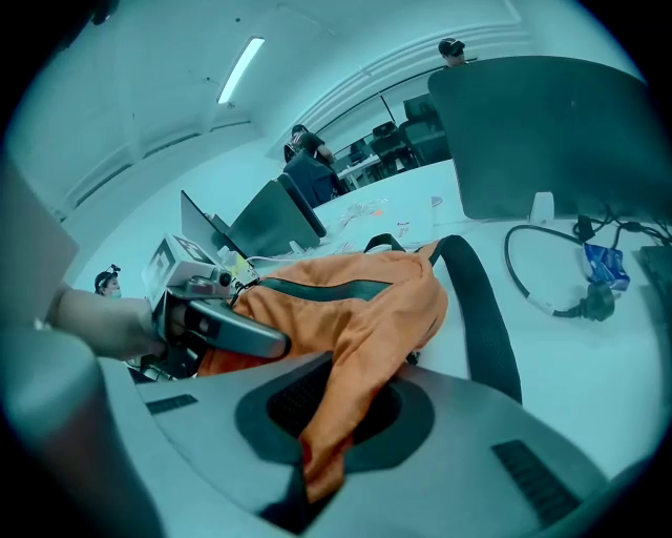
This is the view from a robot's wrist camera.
**Question:** camera to pixel (206, 342) distance pls
a. 4.8 inches
b. 8.3 inches
c. 25.1 inches
d. 14.4 inches
**Answer:** a

**Question:** distance camera pixel (447, 194)
a. 55.4 inches
b. 22.1 inches
c. 14.0 inches
d. 35.0 inches
**Answer:** c

**Question:** Measure how much further back pixel (273, 210) is relative to pixel (248, 327).
a. 4.4 inches
b. 13.7 inches
c. 7.8 inches
d. 24.0 inches
**Answer:** b

**Question:** Tell me if pixel (284, 366) is farther away than pixel (444, 353).
a. No
b. Yes
**Answer:** a

**Question:** Tell me the distance from the viewpoint to pixel (391, 141).
a. 132.0 inches
b. 67.7 inches
**Answer:** b

